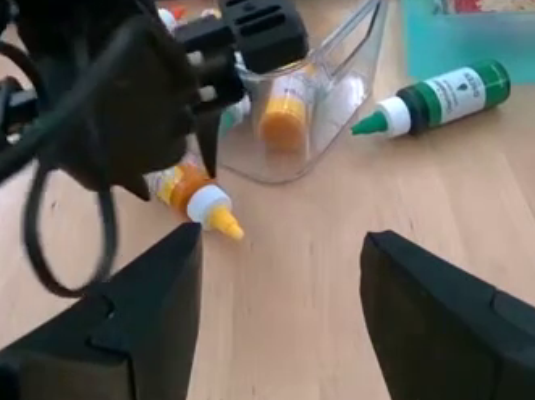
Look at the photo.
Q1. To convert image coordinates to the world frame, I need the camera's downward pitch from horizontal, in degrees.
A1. 50°

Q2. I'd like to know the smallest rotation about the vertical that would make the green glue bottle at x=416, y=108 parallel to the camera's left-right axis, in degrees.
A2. 20°

